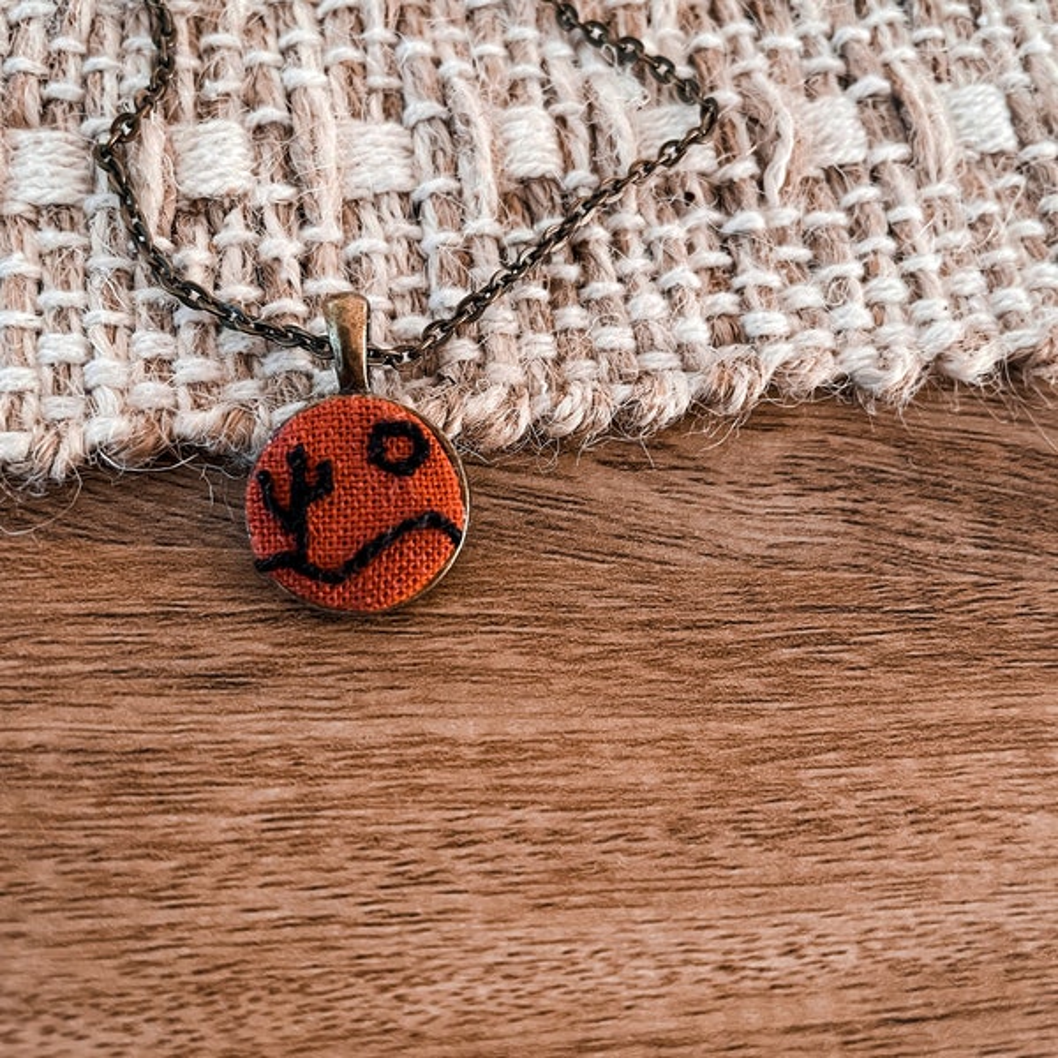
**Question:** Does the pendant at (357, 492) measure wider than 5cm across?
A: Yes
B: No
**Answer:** B: No

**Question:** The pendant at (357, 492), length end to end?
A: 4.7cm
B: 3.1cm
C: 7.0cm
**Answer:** B: 3.1cm

